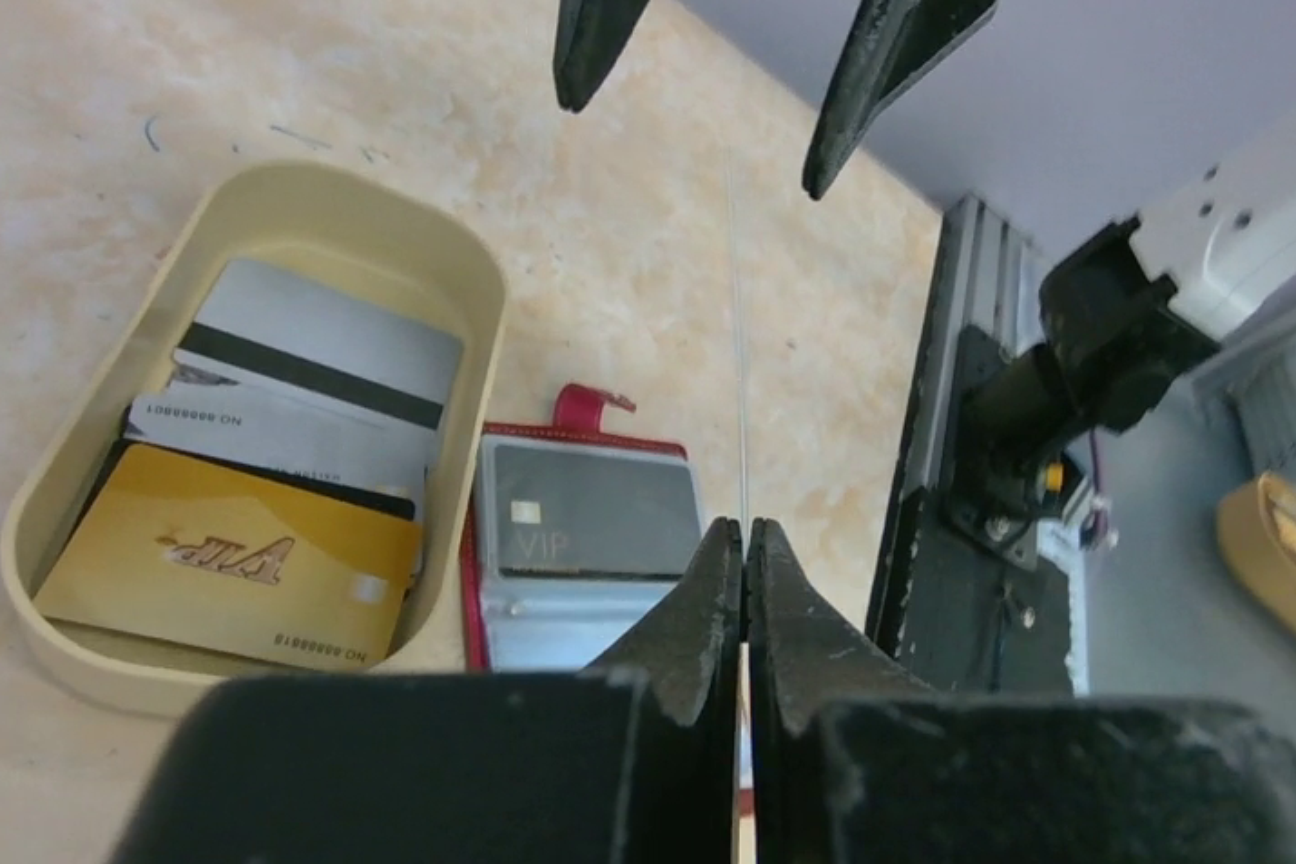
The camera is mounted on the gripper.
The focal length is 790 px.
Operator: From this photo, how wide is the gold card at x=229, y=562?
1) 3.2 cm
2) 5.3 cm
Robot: 2)
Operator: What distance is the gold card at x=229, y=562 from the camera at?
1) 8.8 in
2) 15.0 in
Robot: 1)
